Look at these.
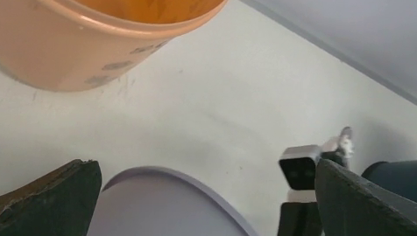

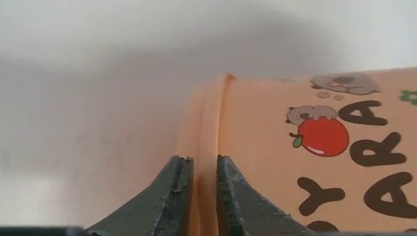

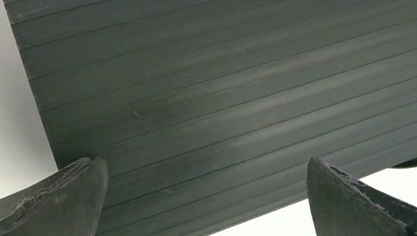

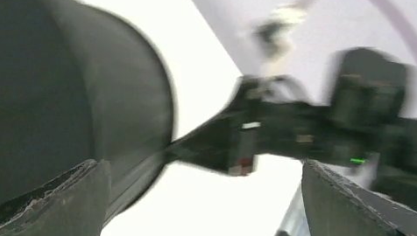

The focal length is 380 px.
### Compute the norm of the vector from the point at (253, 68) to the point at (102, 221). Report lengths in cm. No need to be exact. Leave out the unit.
72

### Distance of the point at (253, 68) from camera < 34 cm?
No.

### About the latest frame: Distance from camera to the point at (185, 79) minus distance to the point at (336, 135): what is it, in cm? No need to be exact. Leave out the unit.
32

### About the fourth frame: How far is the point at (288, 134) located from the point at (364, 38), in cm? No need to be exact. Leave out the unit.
40

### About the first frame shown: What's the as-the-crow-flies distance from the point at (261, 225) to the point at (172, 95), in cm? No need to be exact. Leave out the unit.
24

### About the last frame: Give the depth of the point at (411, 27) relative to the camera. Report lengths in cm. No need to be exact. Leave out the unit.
63

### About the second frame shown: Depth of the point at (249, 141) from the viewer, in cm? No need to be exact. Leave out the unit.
16

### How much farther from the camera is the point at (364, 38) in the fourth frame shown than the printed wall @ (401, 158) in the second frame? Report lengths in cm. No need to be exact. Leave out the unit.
52

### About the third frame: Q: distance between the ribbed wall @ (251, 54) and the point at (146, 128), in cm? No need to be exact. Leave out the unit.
6

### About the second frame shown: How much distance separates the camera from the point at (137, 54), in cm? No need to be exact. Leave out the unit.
31

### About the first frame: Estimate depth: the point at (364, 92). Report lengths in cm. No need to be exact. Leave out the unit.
81

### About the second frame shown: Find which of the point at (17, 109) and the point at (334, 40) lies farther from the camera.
point at (334, 40)

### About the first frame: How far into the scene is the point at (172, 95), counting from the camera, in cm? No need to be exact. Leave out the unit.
56

